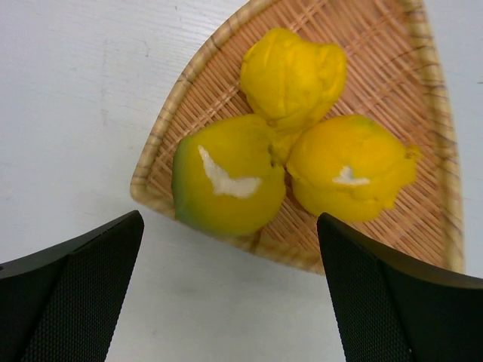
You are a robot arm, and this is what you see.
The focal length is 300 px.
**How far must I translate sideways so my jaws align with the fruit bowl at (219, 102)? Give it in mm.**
Just about 10 millimeters to the left.

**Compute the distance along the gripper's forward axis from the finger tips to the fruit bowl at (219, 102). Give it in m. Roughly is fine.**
It's 0.10 meters.

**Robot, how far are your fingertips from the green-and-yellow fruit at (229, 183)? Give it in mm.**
26 millimeters from the fingertips.

